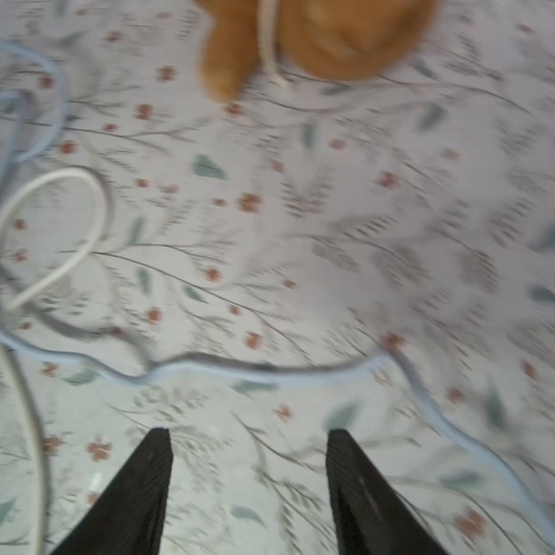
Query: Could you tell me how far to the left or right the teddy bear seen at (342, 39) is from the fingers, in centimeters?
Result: Looks like 6.1 centimeters to the right.
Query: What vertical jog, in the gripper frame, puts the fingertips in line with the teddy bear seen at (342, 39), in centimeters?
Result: Move the gripper 12.5 centimeters up.
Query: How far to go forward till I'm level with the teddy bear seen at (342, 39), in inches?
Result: 7.4 inches along the approach axis.
